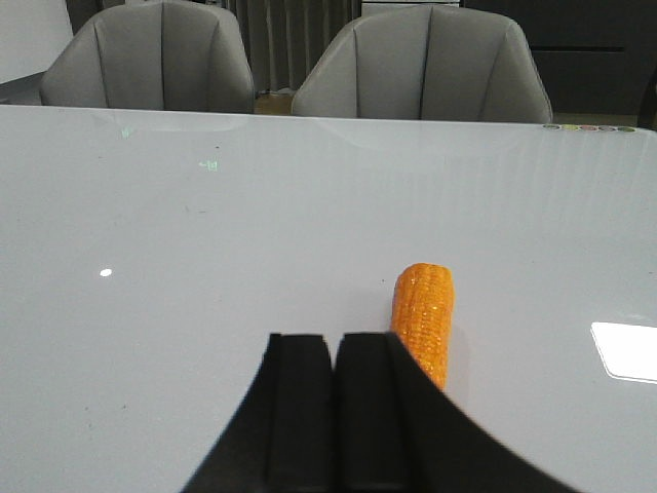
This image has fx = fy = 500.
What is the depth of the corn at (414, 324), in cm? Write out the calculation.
True size ~ 3.9 cm
Endpoints: (391, 322), (450, 328)
Apparent size = sqrt((450 - 391)**2 + (328 - 322)**2) = 59 px
Depth = focal length * true size / apparent size = 500 * 3.9 / 59 = 33.1 cm
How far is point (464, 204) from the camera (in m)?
0.575
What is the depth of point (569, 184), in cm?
62.2
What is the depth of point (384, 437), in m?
0.080
